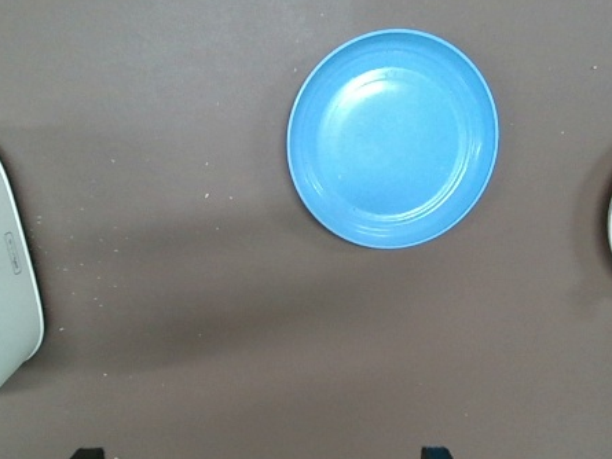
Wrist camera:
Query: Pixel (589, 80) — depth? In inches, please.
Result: 20.7
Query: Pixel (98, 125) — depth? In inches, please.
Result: 19.1
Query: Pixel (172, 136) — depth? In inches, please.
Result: 19.5
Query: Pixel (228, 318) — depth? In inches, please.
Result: 21.1
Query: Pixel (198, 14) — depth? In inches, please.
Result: 18.7
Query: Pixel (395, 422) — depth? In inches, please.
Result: 22.9
